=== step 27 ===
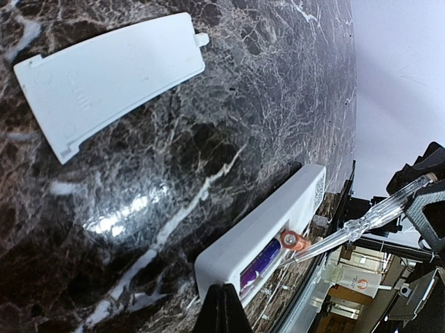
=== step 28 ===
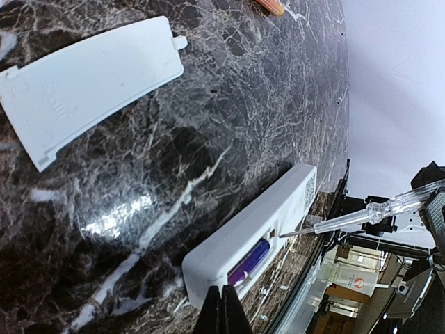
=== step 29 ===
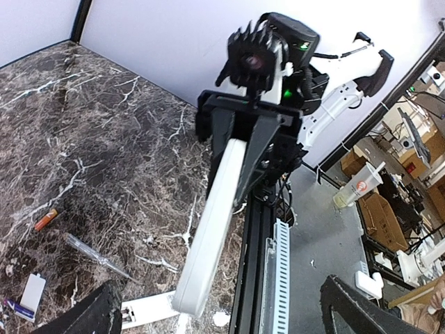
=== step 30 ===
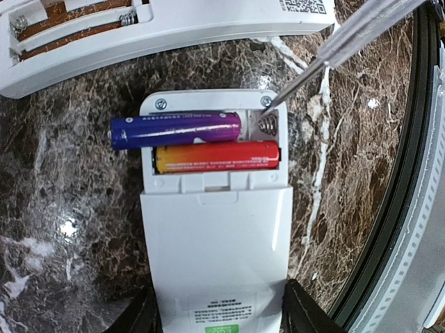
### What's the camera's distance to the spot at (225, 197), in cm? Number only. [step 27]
11.3

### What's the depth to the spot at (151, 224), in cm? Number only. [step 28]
8.6

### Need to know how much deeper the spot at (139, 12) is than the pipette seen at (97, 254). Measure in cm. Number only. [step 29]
31.6

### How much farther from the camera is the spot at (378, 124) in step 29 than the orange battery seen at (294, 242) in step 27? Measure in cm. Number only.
54.8

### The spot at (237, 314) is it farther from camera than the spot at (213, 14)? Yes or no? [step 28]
No

